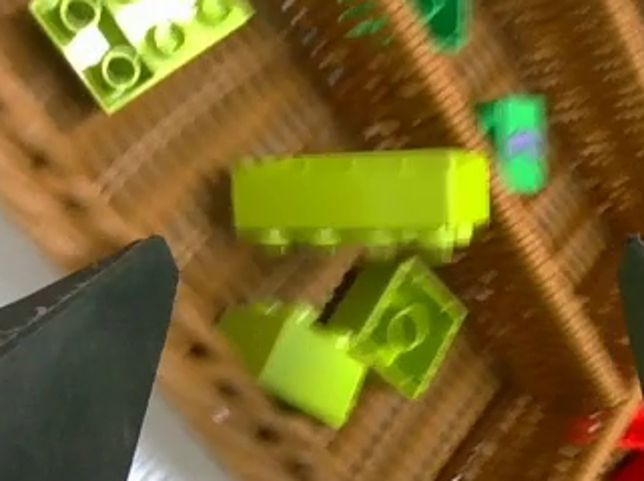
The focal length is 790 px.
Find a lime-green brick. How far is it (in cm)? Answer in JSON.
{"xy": [297, 359], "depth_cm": 20.5}
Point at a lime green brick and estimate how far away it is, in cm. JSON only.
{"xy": [155, 3], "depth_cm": 20.0}
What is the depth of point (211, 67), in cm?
23.1
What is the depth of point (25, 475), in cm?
9.6
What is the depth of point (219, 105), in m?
0.23
